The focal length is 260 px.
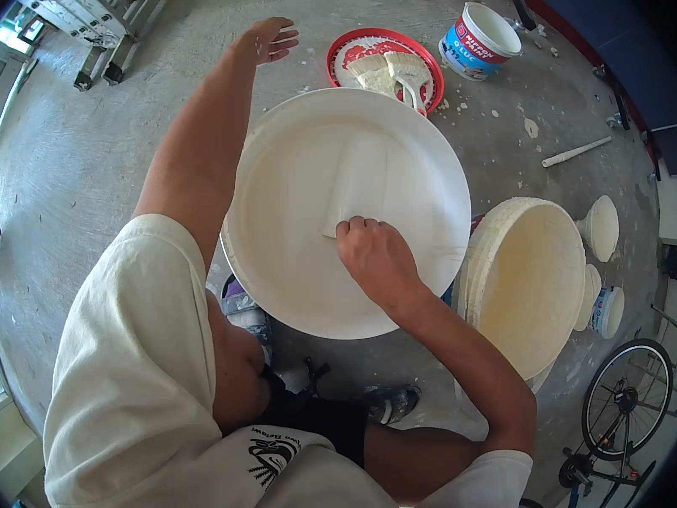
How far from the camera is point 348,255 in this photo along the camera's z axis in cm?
27.2

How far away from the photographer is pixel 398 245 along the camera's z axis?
0.895ft

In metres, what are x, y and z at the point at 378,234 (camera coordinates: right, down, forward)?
(0.042, -0.021, 0.272)

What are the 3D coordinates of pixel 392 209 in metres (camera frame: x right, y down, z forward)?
(0.081, -0.066, 0.376)

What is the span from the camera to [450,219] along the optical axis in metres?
0.33

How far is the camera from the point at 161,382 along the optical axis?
9.1cm

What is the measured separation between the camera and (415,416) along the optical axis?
64.3 cm

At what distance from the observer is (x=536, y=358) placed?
368mm

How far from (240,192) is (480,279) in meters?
0.33

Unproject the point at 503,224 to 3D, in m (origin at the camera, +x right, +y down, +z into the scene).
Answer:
(0.222, -0.039, 0.298)

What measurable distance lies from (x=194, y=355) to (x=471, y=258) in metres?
0.33

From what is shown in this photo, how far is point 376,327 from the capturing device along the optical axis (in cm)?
30.0

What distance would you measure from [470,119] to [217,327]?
0.74 meters

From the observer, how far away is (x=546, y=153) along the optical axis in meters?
0.62

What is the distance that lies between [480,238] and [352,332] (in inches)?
8.41

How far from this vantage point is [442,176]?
1.045 feet
